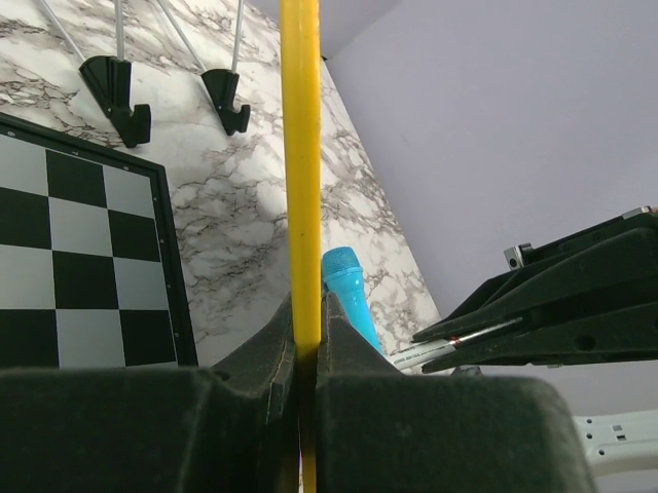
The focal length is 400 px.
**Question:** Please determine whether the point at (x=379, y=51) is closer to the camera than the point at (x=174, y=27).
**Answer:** No

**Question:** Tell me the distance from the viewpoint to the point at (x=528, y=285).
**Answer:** 21 centimetres

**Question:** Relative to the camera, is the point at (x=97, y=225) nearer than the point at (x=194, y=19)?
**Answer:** Yes

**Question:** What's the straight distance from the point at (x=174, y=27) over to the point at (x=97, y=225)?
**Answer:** 31 centimetres

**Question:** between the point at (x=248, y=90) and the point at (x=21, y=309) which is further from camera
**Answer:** The point at (x=248, y=90)

